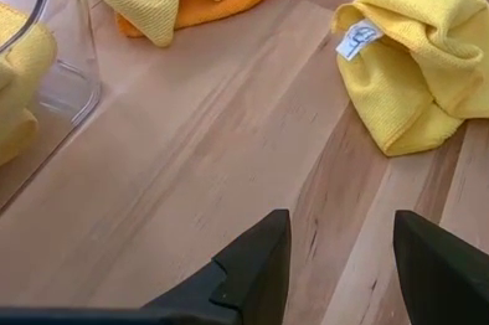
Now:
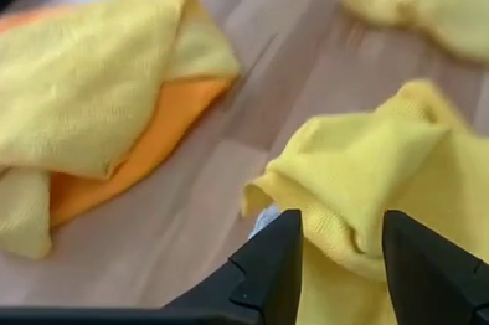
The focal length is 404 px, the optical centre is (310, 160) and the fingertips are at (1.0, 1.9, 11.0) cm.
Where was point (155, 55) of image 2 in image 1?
out of view
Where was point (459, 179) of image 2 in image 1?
out of view
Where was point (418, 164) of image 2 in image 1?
[469, 15]
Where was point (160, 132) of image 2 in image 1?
out of view
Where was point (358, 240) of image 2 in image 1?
[432, 36]
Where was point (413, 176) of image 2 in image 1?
[465, 22]
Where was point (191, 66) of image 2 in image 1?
out of view
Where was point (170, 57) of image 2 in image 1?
out of view
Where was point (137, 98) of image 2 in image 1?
out of view
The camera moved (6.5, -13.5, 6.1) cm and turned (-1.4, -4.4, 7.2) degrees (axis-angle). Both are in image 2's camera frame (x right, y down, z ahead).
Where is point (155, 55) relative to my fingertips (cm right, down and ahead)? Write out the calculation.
In image 1: out of view, so can't triangulate
Depth ≈ 27.7 cm
Right of the camera = (x - centre x) * depth / focal length = (155 - 310) * 27.7 / 404 = -10.6 cm
Down from the camera = (y - centre y) * depth / focal length = (55 - 160) * 27.7 / 404 = -7.2 cm
From the fingertips = (right, down, depth) - fingertips = (-10.6, -7.2, 27.7) - (1.0, 1.9, 11.0) = (-11.6, -9.1, 16.7) cm
Between the fingers? no
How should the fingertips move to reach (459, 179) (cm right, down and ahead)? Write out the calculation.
In image 1: out of view, so can't triangulate
Depth ≈ 24.3 cm
Right of the camera = (x - centre x) * depth / focal length = (459 - 310) * 24.3 / 404 = 9.0 cm
Down from the camera = (y - centre y) * depth / focal length = (179 - 160) * 24.3 / 404 = 1.1 cm
From the fingertips = (right, down, depth) - fingertips = (9.0, 1.1, 24.3) - (1.0, 1.9, 11.0) = (8.0, -0.8, 13.3) cm
Between the fingers? no
